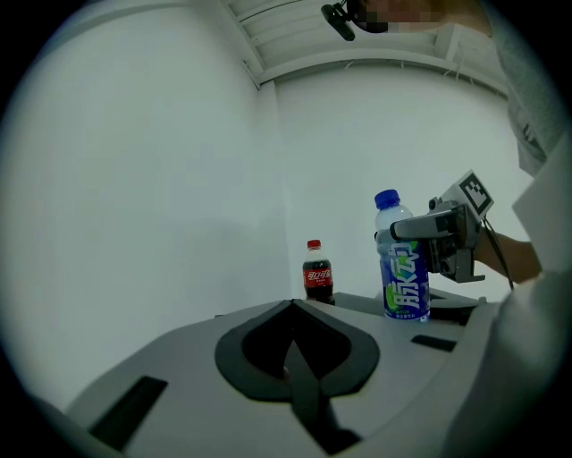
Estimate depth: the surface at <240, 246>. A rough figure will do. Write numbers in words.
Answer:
fifty-one centimetres
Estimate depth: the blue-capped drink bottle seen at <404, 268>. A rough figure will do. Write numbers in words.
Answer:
fifteen centimetres
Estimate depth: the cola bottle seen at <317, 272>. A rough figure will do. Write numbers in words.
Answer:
twenty-five centimetres
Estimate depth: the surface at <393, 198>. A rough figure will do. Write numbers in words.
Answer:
eighteen centimetres
